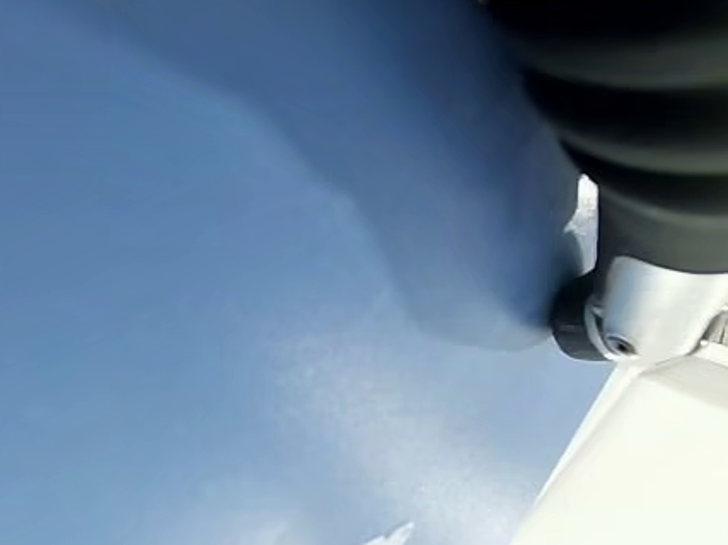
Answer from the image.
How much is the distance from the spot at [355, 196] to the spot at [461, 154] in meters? 0.036 m
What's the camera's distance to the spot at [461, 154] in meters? 0.127 m
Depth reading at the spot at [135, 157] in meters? 0.074 m
